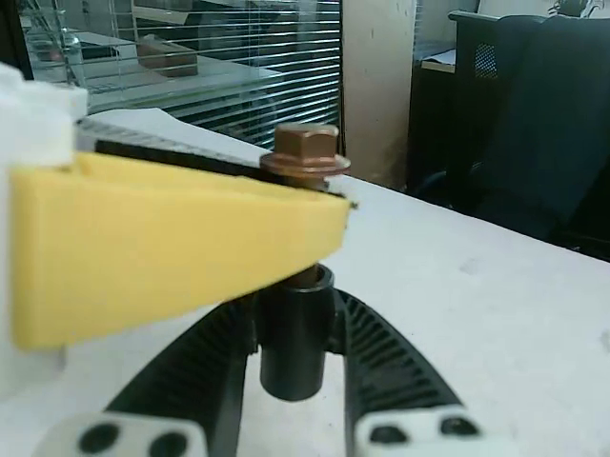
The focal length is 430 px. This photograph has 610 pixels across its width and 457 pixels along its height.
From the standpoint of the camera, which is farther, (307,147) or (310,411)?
(310,411)

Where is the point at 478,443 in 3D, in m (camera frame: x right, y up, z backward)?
(0.030, -0.037, -0.073)

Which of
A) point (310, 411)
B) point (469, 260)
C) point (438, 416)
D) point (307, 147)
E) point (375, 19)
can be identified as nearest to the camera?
point (438, 416)

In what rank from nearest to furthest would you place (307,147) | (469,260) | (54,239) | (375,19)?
(54,239) → (307,147) → (469,260) → (375,19)

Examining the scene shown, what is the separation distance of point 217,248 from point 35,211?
2.7 cm

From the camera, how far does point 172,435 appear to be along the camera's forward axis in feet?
0.233

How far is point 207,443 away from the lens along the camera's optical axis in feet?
0.242

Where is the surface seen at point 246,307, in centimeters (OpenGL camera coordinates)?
(-1.5, -2.4, -12.2)

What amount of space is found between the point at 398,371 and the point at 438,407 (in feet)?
0.043

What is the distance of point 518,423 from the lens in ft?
0.805

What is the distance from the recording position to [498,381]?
270mm

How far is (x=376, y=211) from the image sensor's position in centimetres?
44.9

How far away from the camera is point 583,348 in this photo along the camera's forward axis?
0.297 meters

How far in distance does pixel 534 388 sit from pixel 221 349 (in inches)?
9.49

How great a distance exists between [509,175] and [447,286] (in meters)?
0.155

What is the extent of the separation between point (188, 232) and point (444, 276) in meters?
0.325

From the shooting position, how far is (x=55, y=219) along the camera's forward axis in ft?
0.176

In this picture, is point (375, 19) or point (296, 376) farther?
point (375, 19)

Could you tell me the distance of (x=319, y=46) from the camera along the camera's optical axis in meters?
1.181

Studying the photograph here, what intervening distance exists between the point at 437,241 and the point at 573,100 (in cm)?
16.4

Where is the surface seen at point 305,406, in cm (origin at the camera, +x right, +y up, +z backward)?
(0.3, -10.4, -24.8)

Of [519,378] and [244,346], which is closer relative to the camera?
[244,346]

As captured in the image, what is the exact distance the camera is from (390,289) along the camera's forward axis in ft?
1.118
